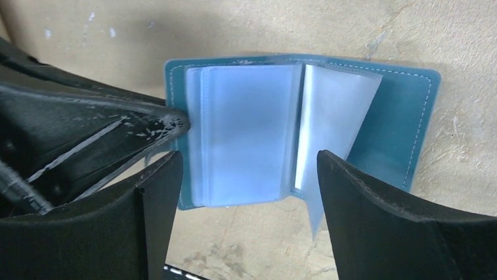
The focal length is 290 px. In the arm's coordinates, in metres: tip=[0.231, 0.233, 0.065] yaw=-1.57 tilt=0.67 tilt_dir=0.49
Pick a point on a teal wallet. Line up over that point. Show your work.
Teal wallet: pixel (276, 107)
Where the gripper would land: (267, 136)
Gap right in the image ≈ 0.004 m
Gap up in the image ≈ 0.019 m
Image right, in the arm's axes = (cos(yaw), sin(yaw)) = (cos(-1.57), sin(-1.57)) = (0.001, -1.000)
Image up, in the arm's axes = (-sin(yaw), cos(yaw)) = (1.000, 0.001)
Move = gap right × image right + gap up × image up = 0.004 × (0.001, -1.000) + 0.019 × (1.000, 0.001) = (0.019, -0.004) m
Goal = tip + move = (0.231, 0.233) + (0.019, -0.004) = (0.250, 0.229) m
Distance to move = √(0.019² + (-0.004)²) = 0.019 m
Lined up already (within 0.02 m)? 0.019 < 0.02, so yes
